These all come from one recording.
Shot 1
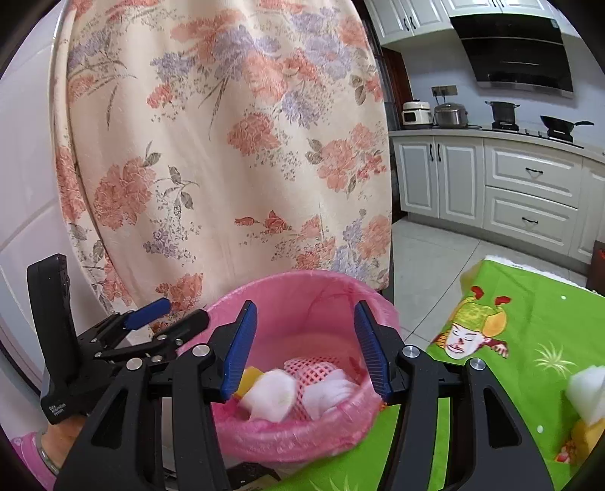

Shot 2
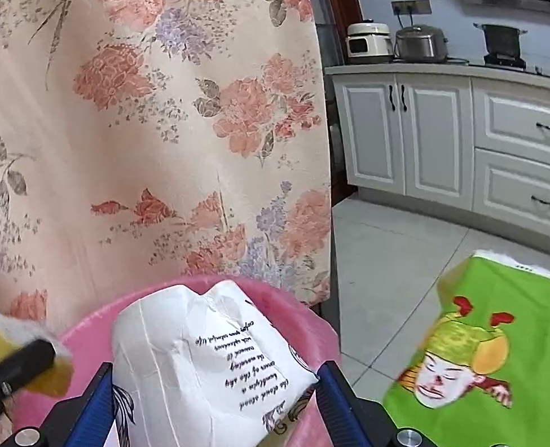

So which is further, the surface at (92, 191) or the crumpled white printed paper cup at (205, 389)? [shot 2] the surface at (92, 191)
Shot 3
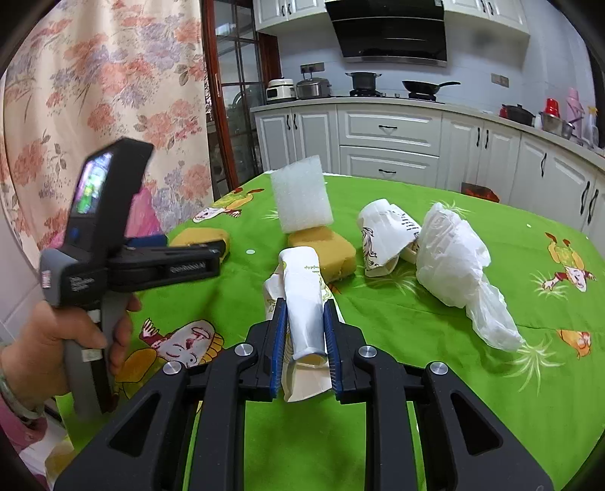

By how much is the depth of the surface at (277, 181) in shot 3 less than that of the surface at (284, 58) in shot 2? 28.3 centimeters
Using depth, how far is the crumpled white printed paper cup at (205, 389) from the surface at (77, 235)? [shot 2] 32.2 centimeters
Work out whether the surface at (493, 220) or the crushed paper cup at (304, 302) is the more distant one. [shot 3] the surface at (493, 220)
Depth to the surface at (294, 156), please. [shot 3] 184.8 centimeters
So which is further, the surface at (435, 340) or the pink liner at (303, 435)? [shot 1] the surface at (435, 340)
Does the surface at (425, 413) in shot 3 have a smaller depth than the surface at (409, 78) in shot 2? yes
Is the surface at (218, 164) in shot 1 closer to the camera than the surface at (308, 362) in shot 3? no
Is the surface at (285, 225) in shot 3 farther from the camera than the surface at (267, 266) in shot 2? no
